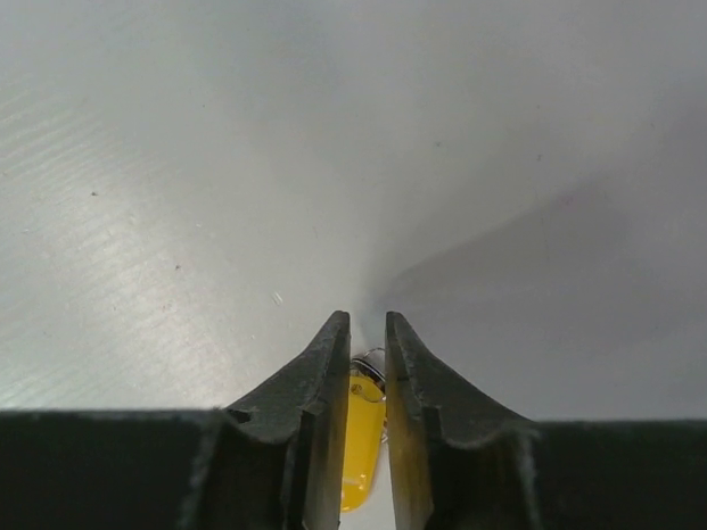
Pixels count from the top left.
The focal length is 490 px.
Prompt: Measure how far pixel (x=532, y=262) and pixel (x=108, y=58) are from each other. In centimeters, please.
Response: 15.6

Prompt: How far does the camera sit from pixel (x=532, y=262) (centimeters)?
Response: 15.9

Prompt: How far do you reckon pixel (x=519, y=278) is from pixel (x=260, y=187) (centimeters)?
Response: 9.1

